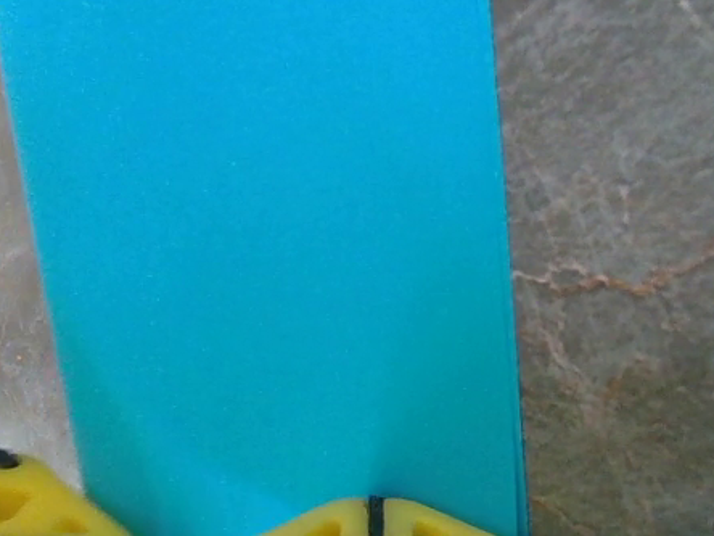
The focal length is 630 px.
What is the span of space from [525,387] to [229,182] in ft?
0.187

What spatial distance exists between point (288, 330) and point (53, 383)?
0.375 ft

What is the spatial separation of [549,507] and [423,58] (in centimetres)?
5.6

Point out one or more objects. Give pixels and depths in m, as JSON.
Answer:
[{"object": "paper", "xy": [264, 205], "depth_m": 0.098}]

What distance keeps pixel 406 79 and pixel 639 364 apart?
0.140 ft

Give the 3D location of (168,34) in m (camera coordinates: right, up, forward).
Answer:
(-0.031, 0.038, 0.107)

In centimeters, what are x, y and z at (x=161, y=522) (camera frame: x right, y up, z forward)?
(-4.2, -5.5, 13.5)

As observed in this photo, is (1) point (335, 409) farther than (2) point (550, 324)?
Yes

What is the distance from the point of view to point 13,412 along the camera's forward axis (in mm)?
211

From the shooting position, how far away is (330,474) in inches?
3.80

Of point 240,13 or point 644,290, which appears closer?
point 644,290

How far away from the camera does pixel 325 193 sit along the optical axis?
0.089m

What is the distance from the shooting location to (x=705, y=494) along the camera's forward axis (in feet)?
0.198

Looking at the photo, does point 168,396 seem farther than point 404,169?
Yes

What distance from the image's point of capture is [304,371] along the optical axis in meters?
0.097

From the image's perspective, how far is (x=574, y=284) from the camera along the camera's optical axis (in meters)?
0.067

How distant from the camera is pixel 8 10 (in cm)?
13.9

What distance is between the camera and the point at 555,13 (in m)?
0.065
